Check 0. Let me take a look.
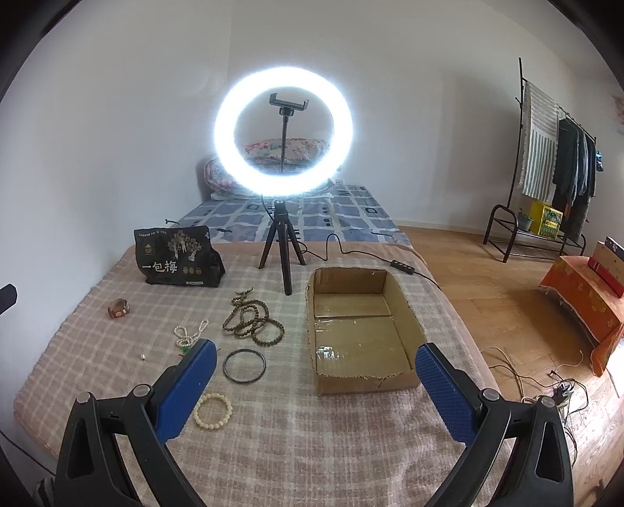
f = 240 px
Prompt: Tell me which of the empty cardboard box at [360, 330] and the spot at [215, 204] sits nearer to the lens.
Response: That's the empty cardboard box at [360, 330].

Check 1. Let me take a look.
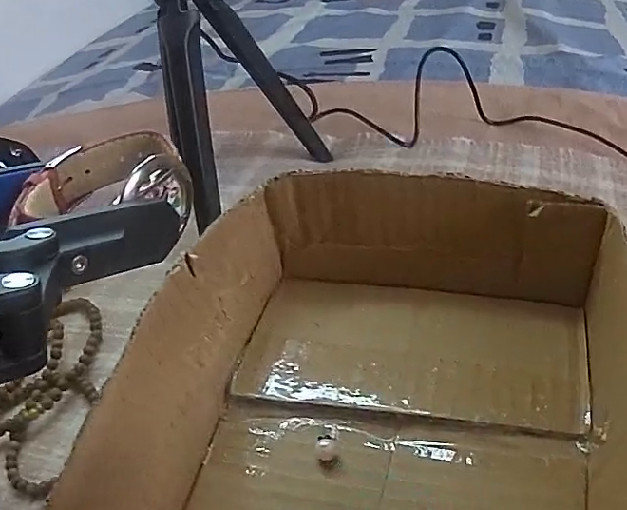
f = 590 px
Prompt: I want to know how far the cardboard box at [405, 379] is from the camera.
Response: The camera is 24 cm from the cardboard box at [405, 379].

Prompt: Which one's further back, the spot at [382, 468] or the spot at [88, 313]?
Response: That would be the spot at [88, 313].

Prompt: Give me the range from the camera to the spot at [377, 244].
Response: I'd say 28 cm.

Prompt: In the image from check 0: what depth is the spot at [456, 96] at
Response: The camera is 125 cm from the spot at [456, 96].

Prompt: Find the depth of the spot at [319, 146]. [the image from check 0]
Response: 113 cm, roughly.

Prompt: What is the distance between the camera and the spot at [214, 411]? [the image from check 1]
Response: The camera is 24 cm from the spot at [214, 411].

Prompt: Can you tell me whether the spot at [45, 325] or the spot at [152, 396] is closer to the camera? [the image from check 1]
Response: It's the spot at [45, 325].

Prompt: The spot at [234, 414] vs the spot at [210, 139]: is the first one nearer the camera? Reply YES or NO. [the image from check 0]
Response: YES.

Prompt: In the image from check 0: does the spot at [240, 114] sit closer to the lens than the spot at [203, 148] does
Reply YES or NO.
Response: YES.

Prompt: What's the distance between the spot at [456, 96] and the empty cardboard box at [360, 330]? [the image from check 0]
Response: Roughly 197 cm.

